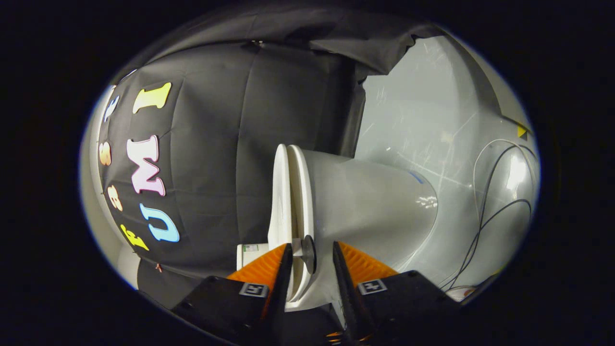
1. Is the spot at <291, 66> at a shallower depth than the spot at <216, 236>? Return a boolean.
true
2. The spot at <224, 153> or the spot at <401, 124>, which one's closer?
the spot at <401, 124>
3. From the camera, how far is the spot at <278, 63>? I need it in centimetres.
52.6 centimeters
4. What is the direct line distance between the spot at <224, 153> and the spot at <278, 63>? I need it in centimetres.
54.9 centimeters
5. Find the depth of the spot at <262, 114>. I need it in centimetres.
60.9 centimeters
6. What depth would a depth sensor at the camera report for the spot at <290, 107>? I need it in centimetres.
63.4 centimeters
